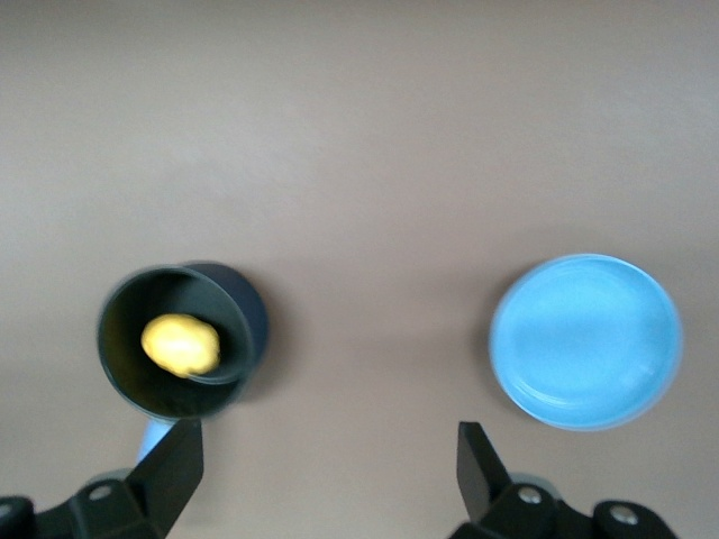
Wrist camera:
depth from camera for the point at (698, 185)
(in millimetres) around 465 millimetres
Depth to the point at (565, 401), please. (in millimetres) around 503 millimetres
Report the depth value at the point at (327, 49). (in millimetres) around 473 millimetres
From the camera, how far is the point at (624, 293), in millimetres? around 479 millimetres
